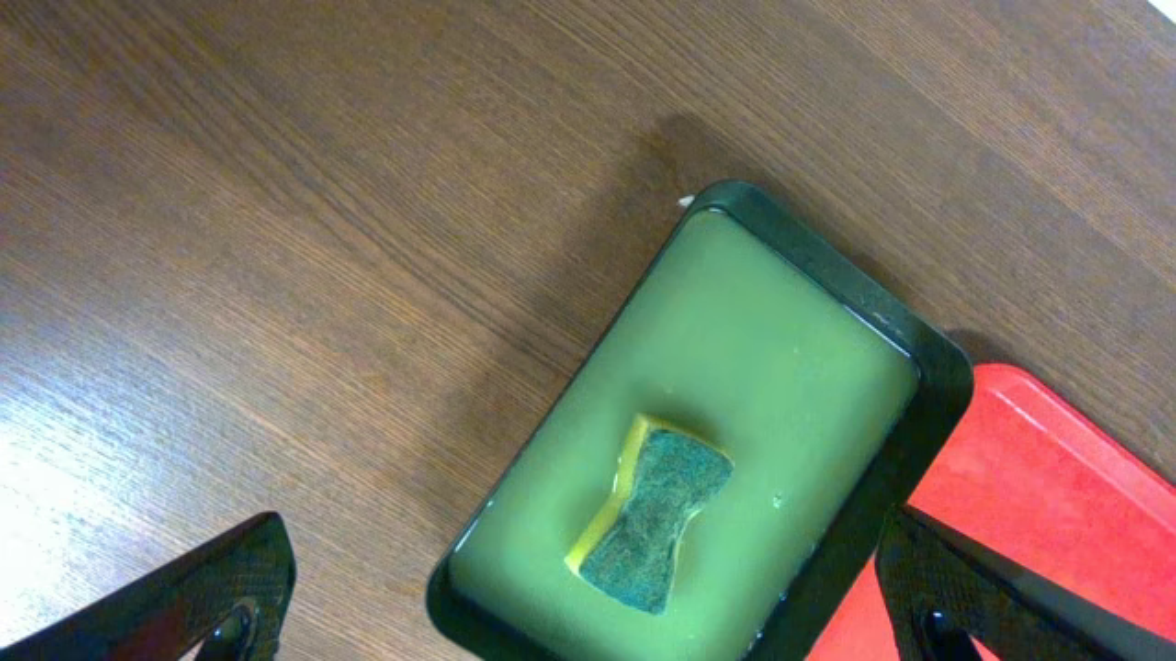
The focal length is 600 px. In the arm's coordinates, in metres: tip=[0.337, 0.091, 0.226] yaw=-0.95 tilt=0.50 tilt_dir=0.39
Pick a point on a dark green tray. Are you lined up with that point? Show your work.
Dark green tray: pixel (474, 630)
Where the gripper would land: (531, 406)
Gap right in the picture ≈ -0.028 m
Gap up in the picture ≈ -0.115 m
Picture right, in the arm's axes = (cos(yaw), sin(yaw)) = (cos(-0.95), sin(-0.95)) = (0.582, -0.813)
Picture up, in the arm's axes = (-sin(yaw), cos(yaw)) = (0.813, 0.582)
Move = gap right × picture right + gap up × picture up = -0.028 × (0.582, -0.813) + (-0.115) × (0.813, 0.582) = (-0.110, -0.044) m
Goal = tip + move = (0.337, 0.091) + (-0.110, -0.044) = (0.227, 0.047) m
Length of the move = √((-0.110)² + (-0.044)²) = 0.118 m
Lined up (within 0.02 m)? 0.118 ≥ 0.02, so no
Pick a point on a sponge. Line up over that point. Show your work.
Sponge: pixel (675, 470)
Where the gripper would land: (531, 406)
Gap right in the picture ≈ 0.075 m
Gap up in the picture ≈ -0.031 m
Picture right, in the arm's axes = (cos(yaw), sin(yaw)) = (cos(-0.95), sin(-0.95)) = (0.582, -0.813)
Picture up, in the arm's axes = (-sin(yaw), cos(yaw)) = (0.813, 0.582)
Move = gap right × picture right + gap up × picture up = 0.075 × (0.582, -0.813) + (-0.031) × (0.813, 0.582) = (0.018, -0.079) m
Goal = tip + move = (0.337, 0.091) + (0.018, -0.079) = (0.355, 0.012) m
Length of the move = √(0.018² + (-0.079)²) = 0.081 m
Lined up to begin with (within 0.02 m)? 0.081 ≥ 0.02, so no
